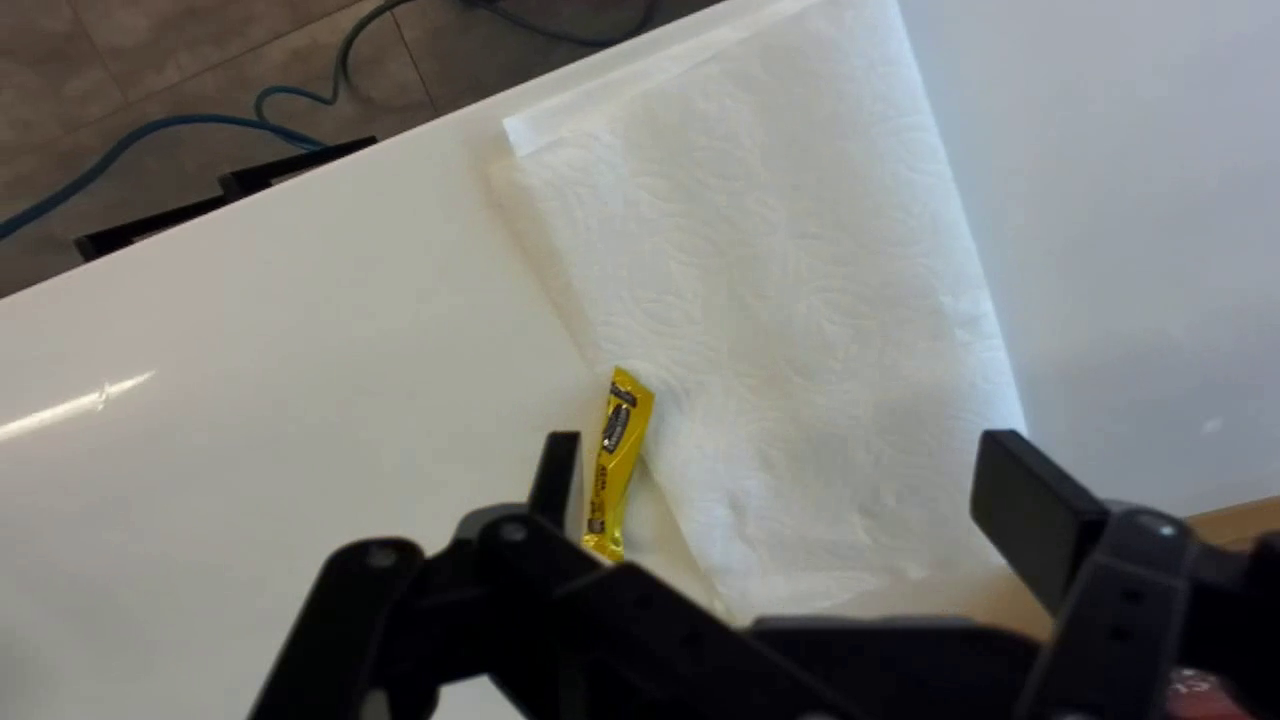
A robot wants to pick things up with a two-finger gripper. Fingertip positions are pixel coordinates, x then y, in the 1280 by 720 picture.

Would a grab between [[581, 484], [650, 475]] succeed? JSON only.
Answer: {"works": true}

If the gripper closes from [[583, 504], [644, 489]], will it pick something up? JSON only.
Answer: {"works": true}

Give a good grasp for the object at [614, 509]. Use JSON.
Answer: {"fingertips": [[577, 449], [655, 465]]}

